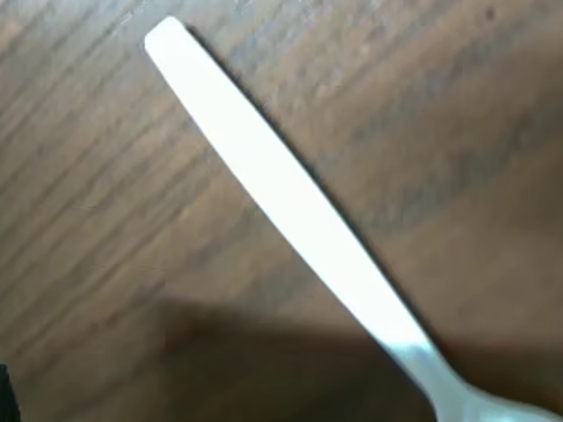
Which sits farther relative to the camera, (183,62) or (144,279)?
(144,279)

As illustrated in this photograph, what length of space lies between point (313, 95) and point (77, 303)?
0.073 meters

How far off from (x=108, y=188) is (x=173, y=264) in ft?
0.072

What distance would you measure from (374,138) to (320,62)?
0.061 feet

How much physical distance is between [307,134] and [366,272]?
3.3 cm

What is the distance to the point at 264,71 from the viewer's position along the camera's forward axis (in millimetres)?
117

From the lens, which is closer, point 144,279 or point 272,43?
point 272,43

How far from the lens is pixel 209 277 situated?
5.35 inches

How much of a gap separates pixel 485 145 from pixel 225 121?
52 millimetres

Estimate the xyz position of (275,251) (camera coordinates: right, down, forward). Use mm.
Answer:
(-1, 9, 132)

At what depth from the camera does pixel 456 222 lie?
0.125m

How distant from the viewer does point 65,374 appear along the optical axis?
15.0cm

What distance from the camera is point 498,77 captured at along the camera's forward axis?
113mm

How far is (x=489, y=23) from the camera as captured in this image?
0.360 ft

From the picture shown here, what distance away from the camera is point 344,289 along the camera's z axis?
132mm

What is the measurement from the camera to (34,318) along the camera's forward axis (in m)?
0.144

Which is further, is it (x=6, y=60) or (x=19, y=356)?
(x=19, y=356)

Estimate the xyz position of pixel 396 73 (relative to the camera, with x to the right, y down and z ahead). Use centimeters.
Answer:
(2.2, -2.7, 11.5)

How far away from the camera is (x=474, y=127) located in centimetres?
11.7

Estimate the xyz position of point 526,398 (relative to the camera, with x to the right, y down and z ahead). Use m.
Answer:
(0.057, 0.043, 0.140)

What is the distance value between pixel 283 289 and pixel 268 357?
1.9 cm
